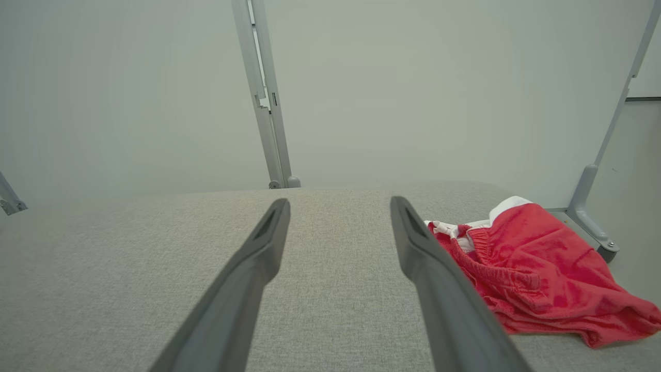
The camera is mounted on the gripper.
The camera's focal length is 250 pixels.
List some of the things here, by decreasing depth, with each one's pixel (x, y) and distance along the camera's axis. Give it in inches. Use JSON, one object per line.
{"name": "grey metal frame", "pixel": [577, 210], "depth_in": 31.2}
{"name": "grey metal frame", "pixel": [270, 122], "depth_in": 29.0}

